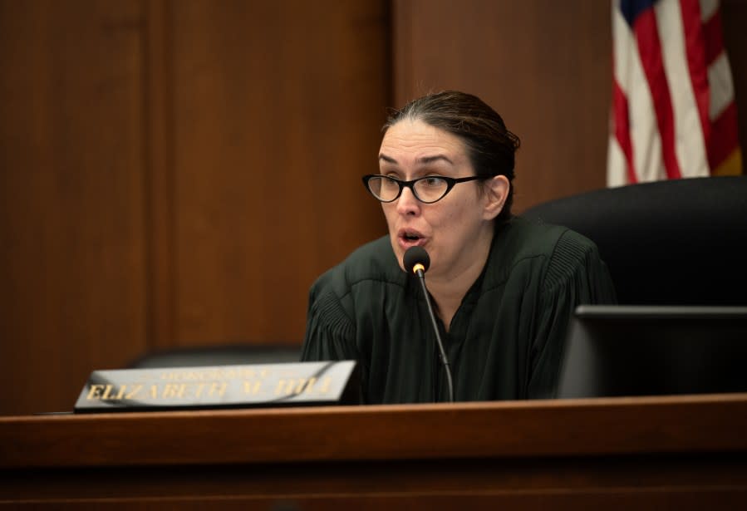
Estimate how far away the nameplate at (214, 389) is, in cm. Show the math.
Edges: (79, 393), (348, 382)
True size parallel to the image plane ≈ 30.2 cm
Size in pixels = √((348 − 79)² + (393 − 382)²) = 269 px
Focal length ≈ 4230 px
Distance = focal length × true size ÷ size in pixels = 4230 × 30.2 ÷ 269 = 474.9 cm
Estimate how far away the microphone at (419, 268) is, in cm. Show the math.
Edges: (421, 246), (450, 402)
True size parallel to the image plane ≈ 19.3 cm
Size in pixels = √((450 − 421)² + (402 − 246)²) = 159 px
Distance = focal length × true size ÷ size in pixels = 4230 × 19.3 ÷ 159 = 513.5 cm
